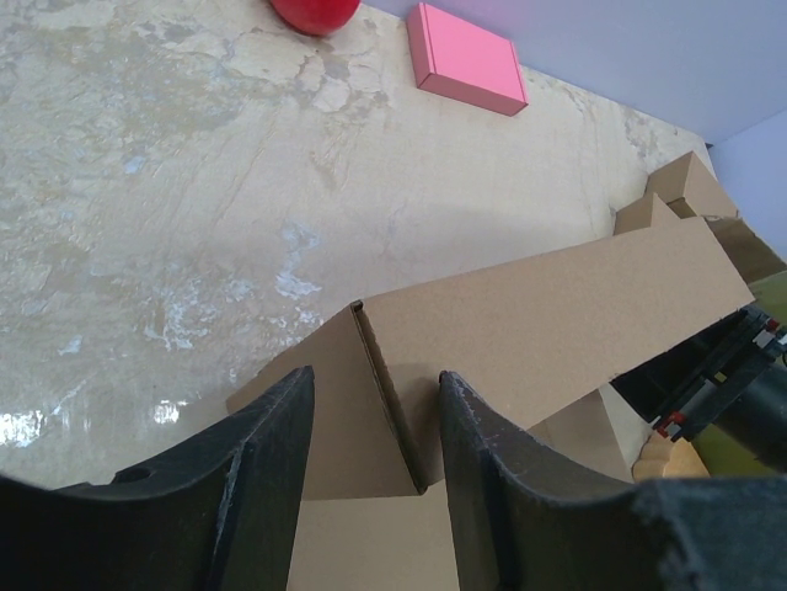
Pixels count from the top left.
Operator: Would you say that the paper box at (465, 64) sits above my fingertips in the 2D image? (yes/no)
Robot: yes
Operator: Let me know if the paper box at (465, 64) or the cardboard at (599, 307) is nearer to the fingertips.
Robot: the cardboard
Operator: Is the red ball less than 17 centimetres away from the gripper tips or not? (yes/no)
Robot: no
